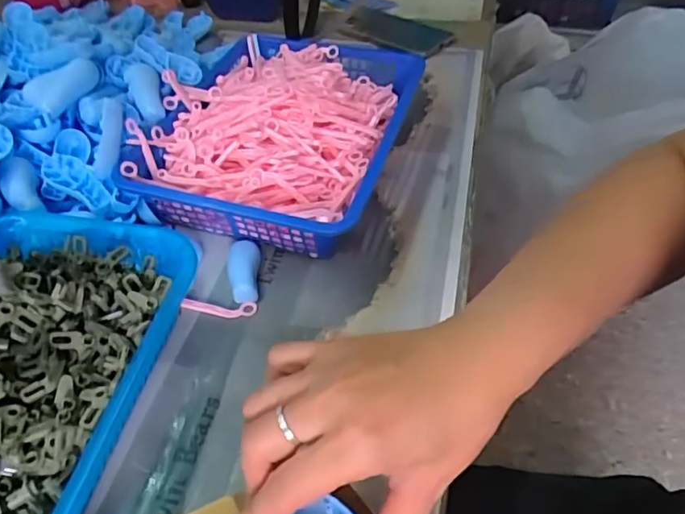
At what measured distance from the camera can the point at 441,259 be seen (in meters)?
0.462

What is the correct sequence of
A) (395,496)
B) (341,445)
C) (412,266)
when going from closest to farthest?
(341,445), (395,496), (412,266)

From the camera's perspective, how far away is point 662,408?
1172 mm

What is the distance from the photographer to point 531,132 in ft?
2.673

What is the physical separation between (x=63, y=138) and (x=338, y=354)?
37.1 cm

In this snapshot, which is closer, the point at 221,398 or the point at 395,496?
the point at 395,496

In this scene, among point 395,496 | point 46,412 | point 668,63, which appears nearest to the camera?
point 395,496

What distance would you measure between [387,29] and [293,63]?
0.293m

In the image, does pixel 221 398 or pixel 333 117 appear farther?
pixel 333 117

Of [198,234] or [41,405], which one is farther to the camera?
[198,234]

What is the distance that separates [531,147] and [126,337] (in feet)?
2.180

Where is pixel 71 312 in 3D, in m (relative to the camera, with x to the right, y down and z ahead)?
(-0.176, 0.036, 0.340)

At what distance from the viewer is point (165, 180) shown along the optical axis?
0.474 m

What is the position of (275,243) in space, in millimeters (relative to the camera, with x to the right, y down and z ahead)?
(-58, -11, 464)

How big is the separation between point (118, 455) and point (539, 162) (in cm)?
70.3

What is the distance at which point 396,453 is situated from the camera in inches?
9.05

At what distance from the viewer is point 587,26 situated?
55.12 inches

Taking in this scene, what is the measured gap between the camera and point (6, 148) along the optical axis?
43.7cm

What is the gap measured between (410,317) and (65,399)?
0.806 feet

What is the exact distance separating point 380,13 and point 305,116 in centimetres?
41.3

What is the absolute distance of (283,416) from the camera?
9.47 inches

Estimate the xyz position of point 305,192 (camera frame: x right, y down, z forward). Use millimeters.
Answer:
(-33, -56, 477)

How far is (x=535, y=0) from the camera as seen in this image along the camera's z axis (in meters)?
1.490
